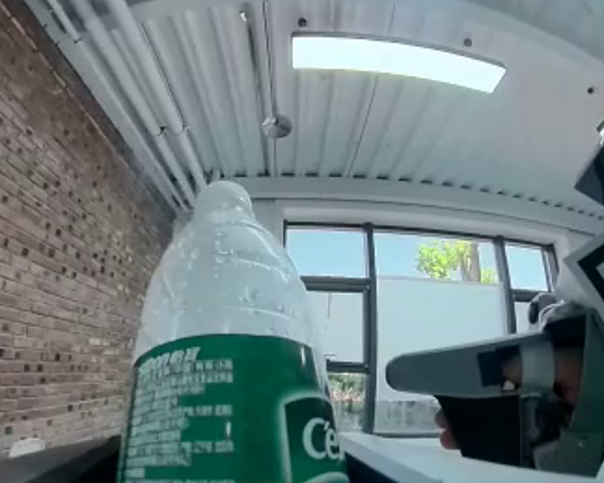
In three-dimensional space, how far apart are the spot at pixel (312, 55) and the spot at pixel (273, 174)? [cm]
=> approx. 159 centimeters
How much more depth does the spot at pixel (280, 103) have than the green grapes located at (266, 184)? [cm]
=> I can't find the green grapes in this picture.
